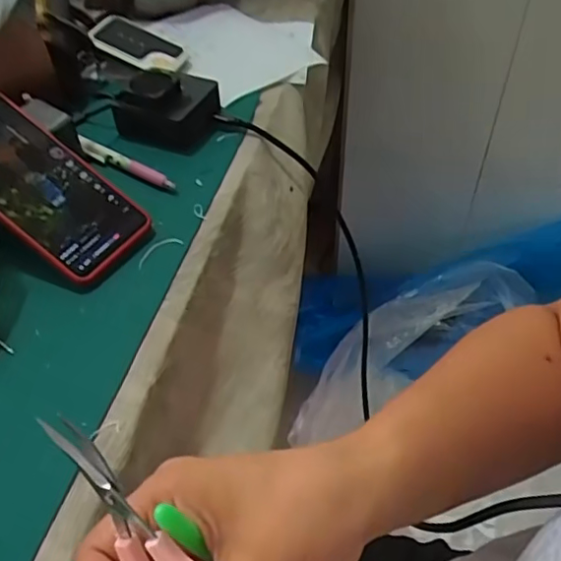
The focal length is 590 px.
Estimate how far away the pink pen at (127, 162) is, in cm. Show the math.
Opposite edges: (80, 143), (175, 188)
Physical span across the view ≈ 8.9 cm
Span in pixels = sqrt((175 - 80)^2 + (188 - 143)^2) = 105 px
Distance = focal length * physical span / span in pixels = 590 * 8.9 / 105 = 50.0 cm
